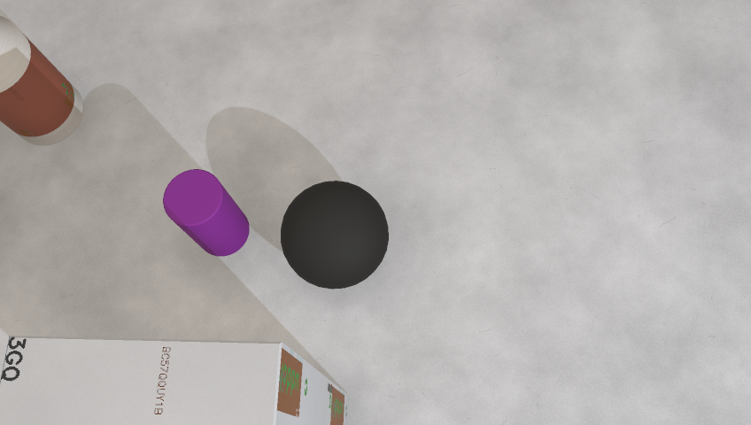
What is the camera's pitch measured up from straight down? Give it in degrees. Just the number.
20
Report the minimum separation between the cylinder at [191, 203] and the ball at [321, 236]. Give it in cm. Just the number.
3
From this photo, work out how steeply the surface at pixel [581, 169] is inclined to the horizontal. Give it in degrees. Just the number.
0
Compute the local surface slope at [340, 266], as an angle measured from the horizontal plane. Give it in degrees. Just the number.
54
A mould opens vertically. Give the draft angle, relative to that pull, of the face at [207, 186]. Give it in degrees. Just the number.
90
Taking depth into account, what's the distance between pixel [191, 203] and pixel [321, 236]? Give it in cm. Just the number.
8
